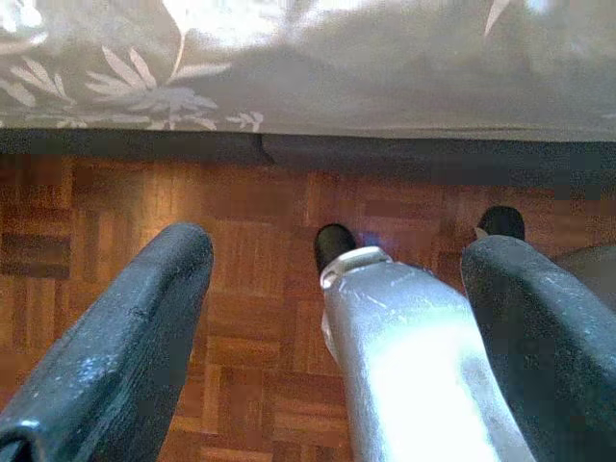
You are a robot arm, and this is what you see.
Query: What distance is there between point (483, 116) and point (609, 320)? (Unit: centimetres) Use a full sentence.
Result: Between point (483, 116) and point (609, 320), the distance is 26.1 centimetres.
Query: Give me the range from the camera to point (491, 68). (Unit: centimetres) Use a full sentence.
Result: The camera sees point (491, 68) at a depth of 23.5 centimetres.
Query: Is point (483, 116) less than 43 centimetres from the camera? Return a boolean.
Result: True
